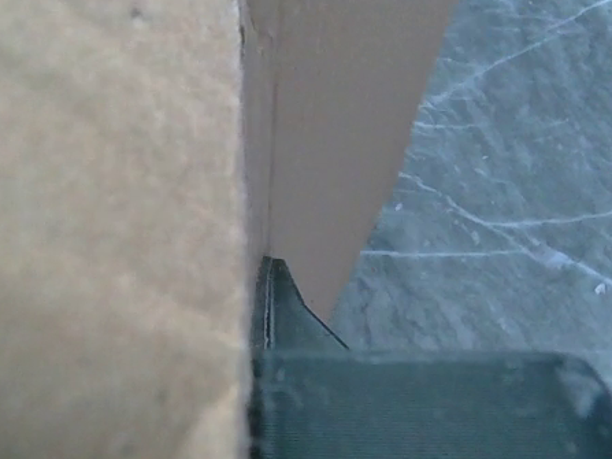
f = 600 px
depth at the spot at pixel (531, 123)	439 millimetres
distance from camera to the spot at pixel (609, 173)	427 millimetres
the spot at pixel (468, 144) z-depth	428 millimetres
range to the spot at pixel (611, 208)	418 millimetres
the spot at pixel (370, 304) z-depth	381 millimetres
the spot at pixel (419, 269) z distance from camera	391 millimetres
distance camera to the spot at pixel (541, 6)	481 millimetres
